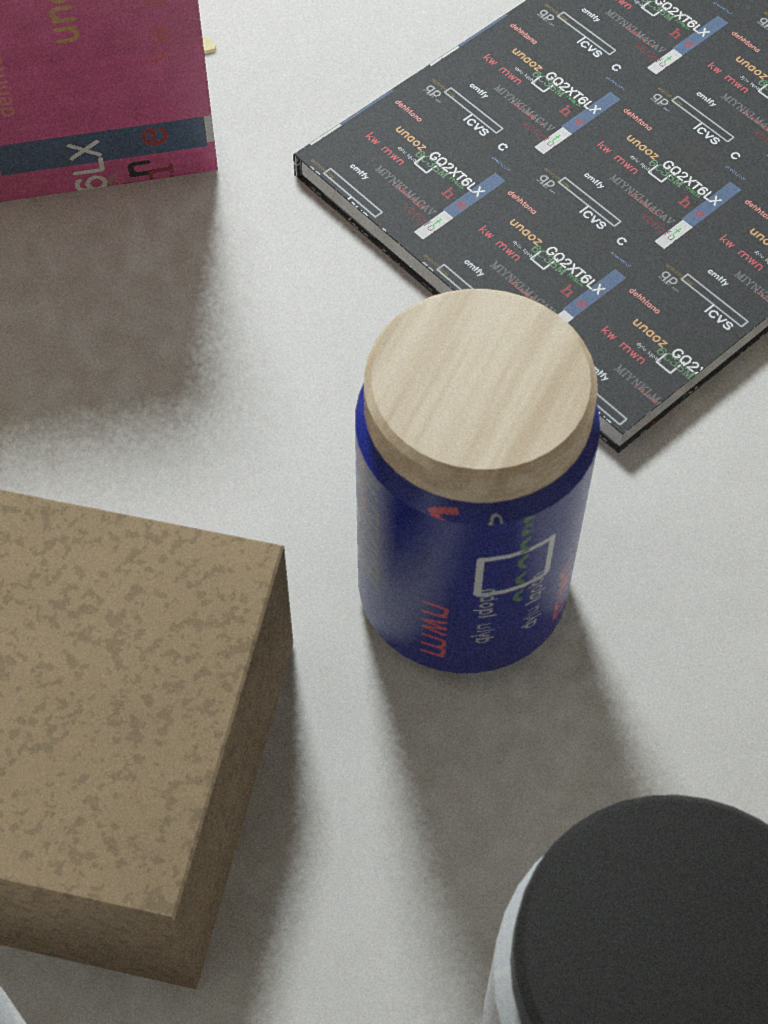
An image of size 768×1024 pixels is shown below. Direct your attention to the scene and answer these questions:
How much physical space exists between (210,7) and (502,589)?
0.319 m

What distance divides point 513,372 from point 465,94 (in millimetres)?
228

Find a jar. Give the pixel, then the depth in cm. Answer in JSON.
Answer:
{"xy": [472, 477], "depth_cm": 43.5}

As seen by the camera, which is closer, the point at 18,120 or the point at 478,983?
the point at 478,983

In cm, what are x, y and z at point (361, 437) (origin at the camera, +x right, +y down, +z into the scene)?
(-0.6, -2.0, 46.2)

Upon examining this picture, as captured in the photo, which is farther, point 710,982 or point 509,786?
point 509,786

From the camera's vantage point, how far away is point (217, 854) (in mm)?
472

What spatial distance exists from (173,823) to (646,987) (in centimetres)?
14.3

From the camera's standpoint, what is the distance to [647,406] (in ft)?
1.869

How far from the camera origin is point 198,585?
47.6 centimetres

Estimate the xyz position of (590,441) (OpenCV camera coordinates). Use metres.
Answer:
(0.056, -0.019, 0.460)

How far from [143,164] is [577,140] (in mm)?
160

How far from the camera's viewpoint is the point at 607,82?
646 millimetres

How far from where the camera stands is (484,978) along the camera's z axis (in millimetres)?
483

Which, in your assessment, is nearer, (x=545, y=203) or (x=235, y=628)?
(x=235, y=628)

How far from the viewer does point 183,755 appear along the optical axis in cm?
45.0

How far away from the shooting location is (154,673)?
462 millimetres

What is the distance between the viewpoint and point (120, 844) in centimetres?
43.7
